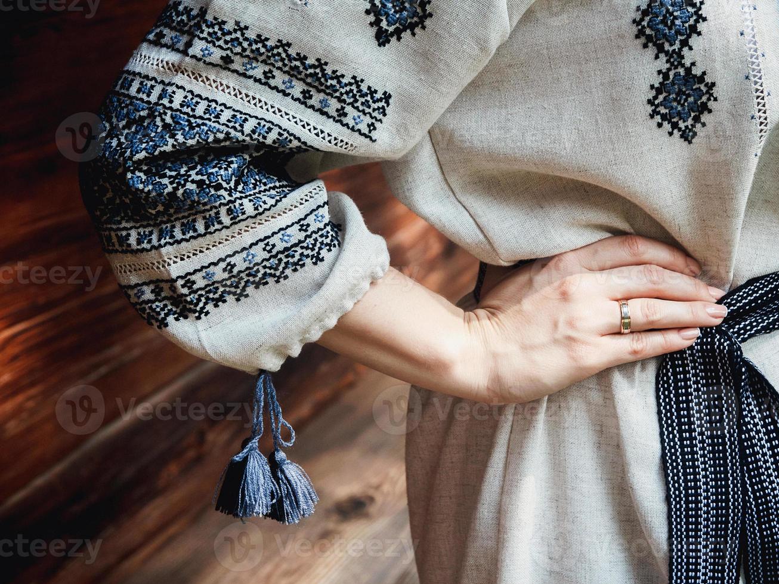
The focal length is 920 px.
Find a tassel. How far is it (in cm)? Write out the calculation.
Position in the image: (287, 470)
Opposite edges: (269, 376), (297, 521)
Size in pixels = sqrt((297 - 269)^2 + (521 - 376)^2) = 148 px
Actual size ≈ 10.5 cm
Depth = focal length * actual size / size in pixels = 920 * 10.5 / 148 = 65.3 cm
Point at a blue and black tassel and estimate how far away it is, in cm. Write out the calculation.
Position in the image: (264, 473)
Opposite edges: (264, 371), (266, 515)
Size in pixels = sqrt((266 - 264)^2 + (515 - 371)^2) = 144 px
Actual size ≈ 10.0 cm
Depth = focal length * actual size / size in pixels = 920 * 10.0 / 144 = 63.9 cm
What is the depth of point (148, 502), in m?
0.966
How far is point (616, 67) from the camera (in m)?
0.582
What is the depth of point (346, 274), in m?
0.582
